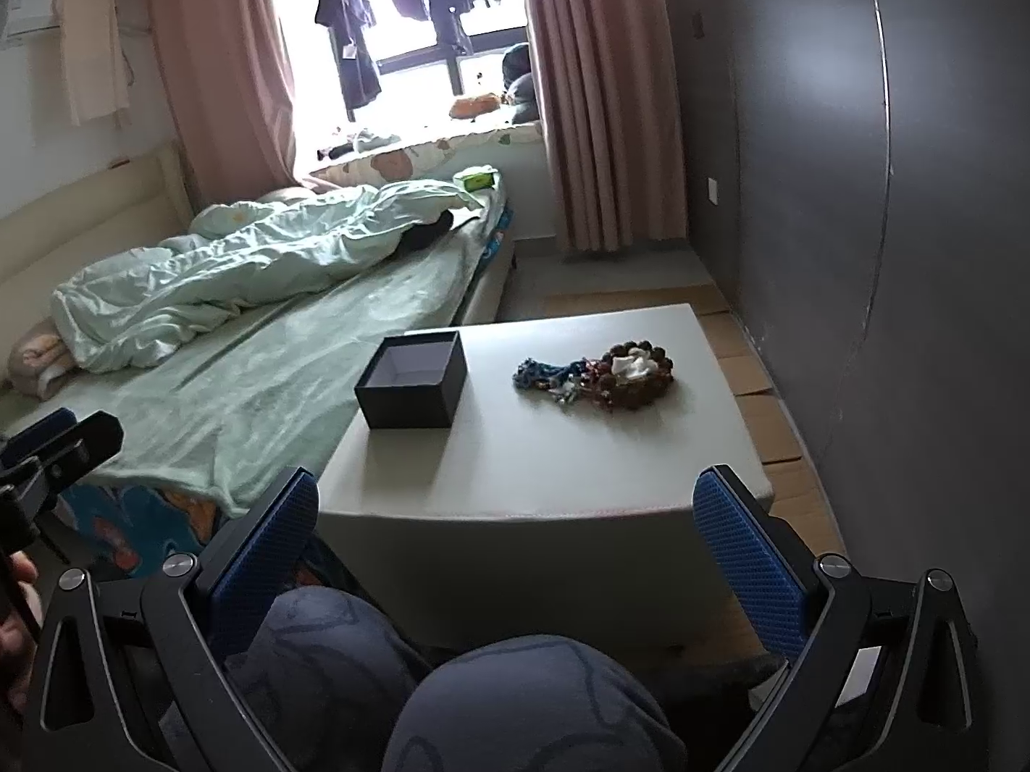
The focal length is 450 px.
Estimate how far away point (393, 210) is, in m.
1.09
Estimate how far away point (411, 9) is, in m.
1.86
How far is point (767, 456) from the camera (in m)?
0.84
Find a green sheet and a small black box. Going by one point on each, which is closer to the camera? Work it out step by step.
Green sheet: pixel (257, 397), depth ≈ 58.7 cm
Small black box: pixel (410, 400), depth ≈ 46.3 cm
Depths: 46.3 < 58.7
Closer to the camera: small black box
